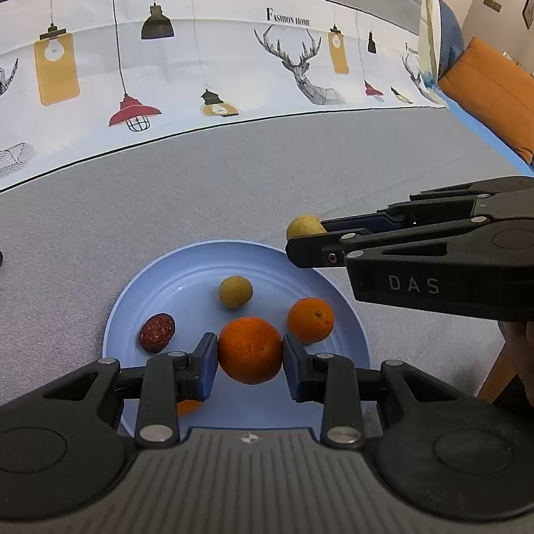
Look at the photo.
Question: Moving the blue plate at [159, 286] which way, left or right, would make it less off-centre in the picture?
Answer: right

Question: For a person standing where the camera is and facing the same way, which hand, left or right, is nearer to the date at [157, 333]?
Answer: left

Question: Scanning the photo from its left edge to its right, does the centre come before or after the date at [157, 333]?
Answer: after

